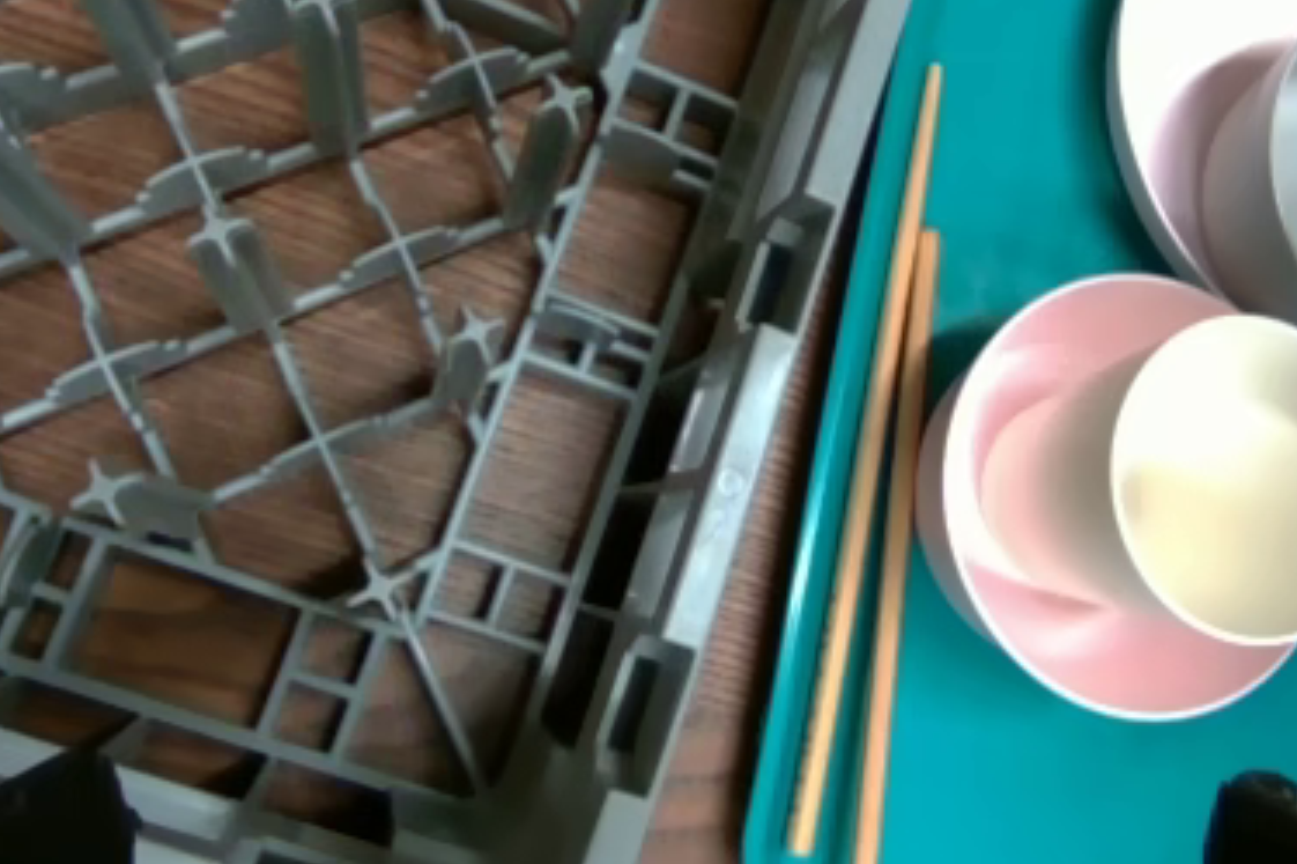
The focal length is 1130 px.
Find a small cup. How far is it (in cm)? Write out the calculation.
Position in the image: (1173, 484)
Opposite edges: (1126, 358), (1268, 644)
Apparent size = √((1268 - 1126)² + (644 - 358)²) = 319 px
Real size ≈ 7.2 cm
Distance from the camera = focal length · real size / apparent size = 1130 · 7.2 / 319 = 25.5 cm
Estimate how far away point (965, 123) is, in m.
0.35
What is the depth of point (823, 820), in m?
0.32
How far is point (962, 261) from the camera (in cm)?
34.9
